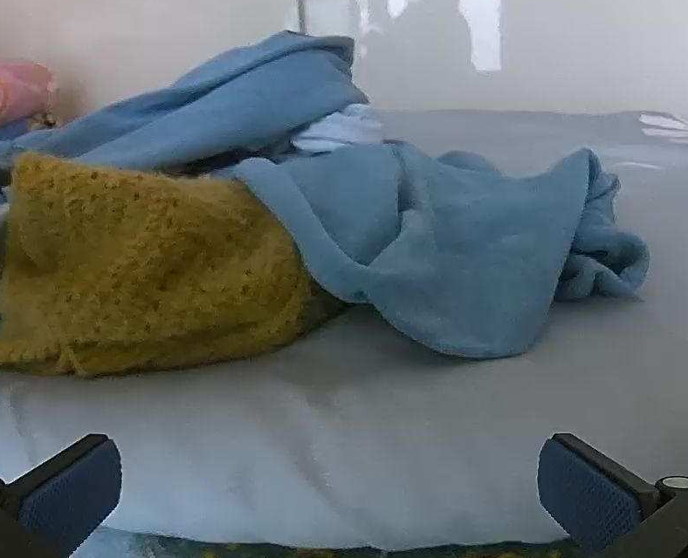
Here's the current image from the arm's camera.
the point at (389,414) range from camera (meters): 0.22
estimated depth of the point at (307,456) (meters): 0.22
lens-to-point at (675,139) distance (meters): 0.86
